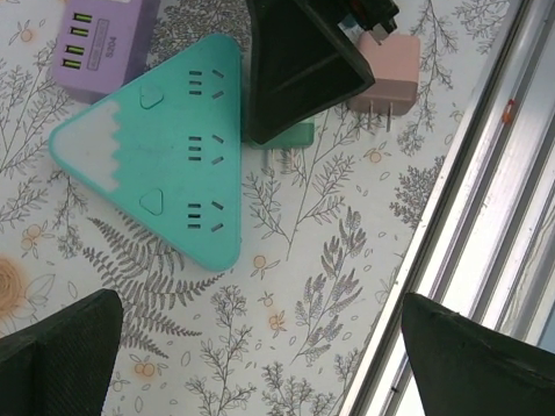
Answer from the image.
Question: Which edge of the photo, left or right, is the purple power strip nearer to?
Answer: left

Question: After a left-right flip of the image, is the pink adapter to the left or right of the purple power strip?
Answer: left

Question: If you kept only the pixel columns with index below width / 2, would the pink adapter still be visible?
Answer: no

